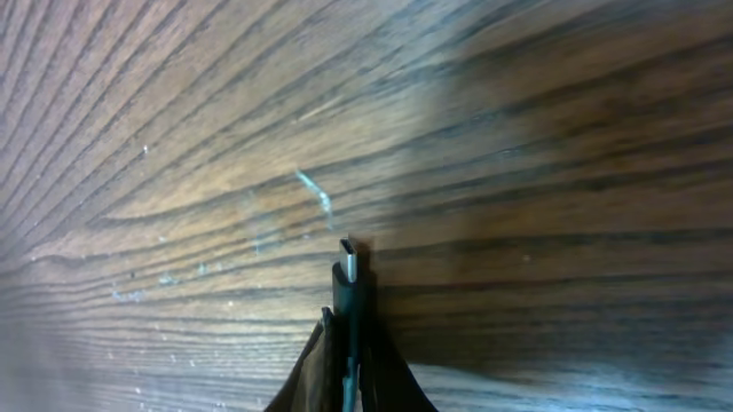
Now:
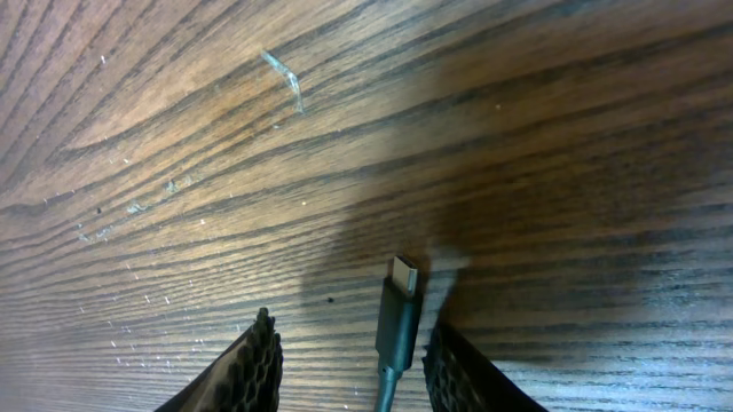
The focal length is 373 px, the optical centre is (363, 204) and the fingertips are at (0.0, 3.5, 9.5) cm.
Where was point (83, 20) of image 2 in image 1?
[130, 114]
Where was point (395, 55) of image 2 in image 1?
[426, 195]
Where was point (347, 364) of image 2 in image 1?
out of view
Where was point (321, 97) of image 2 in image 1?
[351, 219]
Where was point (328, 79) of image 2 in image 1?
[358, 204]
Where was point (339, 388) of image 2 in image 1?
out of view
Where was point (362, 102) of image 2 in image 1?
[390, 230]
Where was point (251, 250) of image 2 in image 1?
[276, 336]
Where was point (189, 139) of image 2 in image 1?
[222, 230]
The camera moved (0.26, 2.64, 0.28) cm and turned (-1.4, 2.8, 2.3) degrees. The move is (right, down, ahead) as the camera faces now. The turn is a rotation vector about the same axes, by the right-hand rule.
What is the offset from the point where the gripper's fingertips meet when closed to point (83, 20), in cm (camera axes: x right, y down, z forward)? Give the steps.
Match in image 1: (130, 114)
Lens distortion: small
With the camera's turn undone = (130, 114) rotated by (1.4, -2.8, -2.3) degrees = (99, 111)
Disparity in y = 111 - 20 = 91 px
Pixels from centre = 111 - 204 = -93 px
Depth = (focal length * move down - pixels from centre * move ahead) / disparity = (373 * 2.64 - (-93) * 0.28) / 91 = (984.72 - (-26.04)) / 91 = 1010.76 / 91 = 11.1 cm
Right of the camera: about -8.5 cm
Down from the camera: about -5.6 cm
From the fingertips = (right, down, depth) - fingertips = (-8.5, -5.6, 11.1) - (0.0, 3.5, 9.5) = (-8.5, -9.1, 1.6) cm
Would the fingertips close on that exact spot? no
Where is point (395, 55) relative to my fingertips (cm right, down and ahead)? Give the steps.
Match in image 1: (426, 195)
Lens distortion: small
With the camera's turn undone = (426, 195) rotated by (1.4, -2.8, -2.3) degrees = (407, 184)
Disparity in y = 184 - 55 = 129 px
Pixels from centre = 184 - 204 = -20 px
Depth = (focal length * move down - pixels from centre * move ahead) / disparity = (373 * 2.64 - (-20) * 0.28) / 129 = (984.72 - (-5.6)) / 129 = 990.32 / 129 = 7.7 cm
Right of the camera = (x - centre x) * depth / focal length = (395 - 363) * 7.7 / 373 = 0.7 cm
Down from the camera = (y - centre y) * depth / focal length = (55 - 204) * 7.7 / 373 = -3.1 cm
From the fingertips = (right, down, depth) - fingertips = (0.7, -3.1, 7.7) - (0.0, 3.5, 9.5) = (0.7, -6.6, -1.8) cm
Would the fingertips close on that exact spot? no
